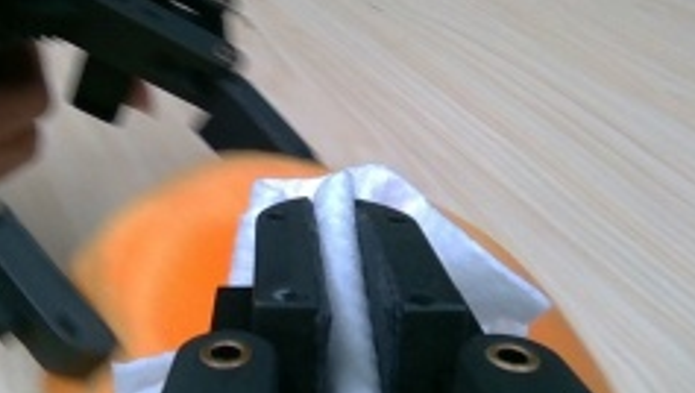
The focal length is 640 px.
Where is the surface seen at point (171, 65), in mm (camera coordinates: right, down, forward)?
(-49, -36, 174)

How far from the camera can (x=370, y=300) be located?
92 mm

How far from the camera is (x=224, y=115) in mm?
176

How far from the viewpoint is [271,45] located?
394 millimetres

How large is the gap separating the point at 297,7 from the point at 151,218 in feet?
1.080

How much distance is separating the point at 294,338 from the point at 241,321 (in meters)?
0.013

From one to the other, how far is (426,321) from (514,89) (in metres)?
0.315

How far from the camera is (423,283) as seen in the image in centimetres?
8.1

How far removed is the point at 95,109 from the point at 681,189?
0.268 m

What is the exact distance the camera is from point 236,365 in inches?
2.59

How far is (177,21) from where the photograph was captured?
169mm

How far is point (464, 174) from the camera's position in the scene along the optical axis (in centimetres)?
31.9

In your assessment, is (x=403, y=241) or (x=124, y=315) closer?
(x=403, y=241)

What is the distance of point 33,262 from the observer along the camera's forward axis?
4.73 inches

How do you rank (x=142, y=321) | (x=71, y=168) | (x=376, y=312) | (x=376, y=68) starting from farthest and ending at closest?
(x=376, y=68)
(x=71, y=168)
(x=142, y=321)
(x=376, y=312)

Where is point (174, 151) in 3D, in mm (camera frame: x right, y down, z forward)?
(-90, -24, 322)

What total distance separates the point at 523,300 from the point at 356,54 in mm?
292

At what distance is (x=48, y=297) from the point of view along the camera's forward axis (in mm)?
118

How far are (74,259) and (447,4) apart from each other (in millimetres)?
295

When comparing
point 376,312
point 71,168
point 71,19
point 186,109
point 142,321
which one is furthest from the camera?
point 186,109

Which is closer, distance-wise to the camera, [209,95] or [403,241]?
[403,241]

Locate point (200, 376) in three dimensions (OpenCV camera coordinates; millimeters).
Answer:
(-15, 18, 64)

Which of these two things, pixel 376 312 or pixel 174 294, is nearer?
pixel 376 312
